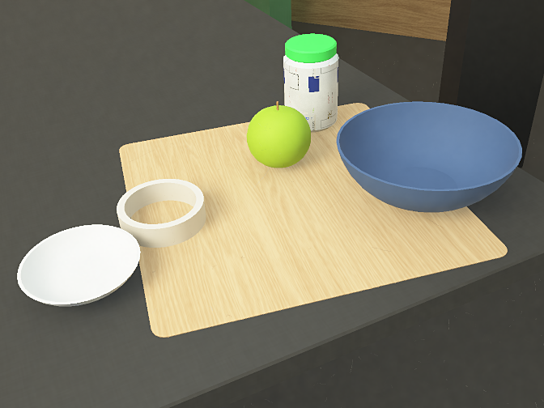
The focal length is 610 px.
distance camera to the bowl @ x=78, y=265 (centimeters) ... 59.1
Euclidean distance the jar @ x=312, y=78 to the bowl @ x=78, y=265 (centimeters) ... 35.6
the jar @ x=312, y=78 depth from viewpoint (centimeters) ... 74.7
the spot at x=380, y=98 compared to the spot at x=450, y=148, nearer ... spot at x=450, y=148
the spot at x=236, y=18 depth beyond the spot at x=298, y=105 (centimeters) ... 41.4
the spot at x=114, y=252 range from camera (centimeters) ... 59.9
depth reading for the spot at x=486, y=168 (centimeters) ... 67.0
